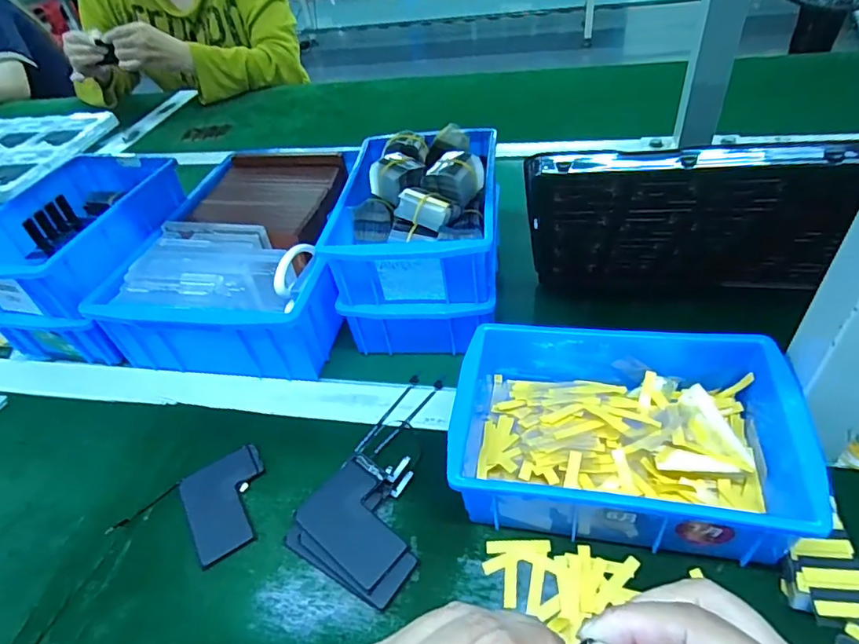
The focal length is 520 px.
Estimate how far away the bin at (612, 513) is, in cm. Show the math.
Edges: (445, 450), (827, 464)
True size ≈ 25.6 cm
Size in pixels = √((827 − 445)² + (464 − 450)²) = 382 px
Distance from the camera = focal length × true size ÷ size in pixels = 520 × 25.6 ÷ 382 = 34.8 cm
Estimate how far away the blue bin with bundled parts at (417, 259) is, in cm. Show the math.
Edges: (317, 243), (497, 243)
True size ≈ 15.8 cm
Size in pixels = 497 − 317 = 180 px
Distance from the camera = focal length × true size ÷ size in pixels = 520 × 15.8 ÷ 180 = 45.6 cm
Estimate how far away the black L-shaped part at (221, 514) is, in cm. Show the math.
Edges: (185, 513), (264, 471)
True size ≈ 6.4 cm
Size in pixels = √((264 − 185)² + (513 − 471)²) = 89 px
Distance from the camera = focal length × true size ÷ size in pixels = 520 × 6.4 ÷ 89 = 37.4 cm
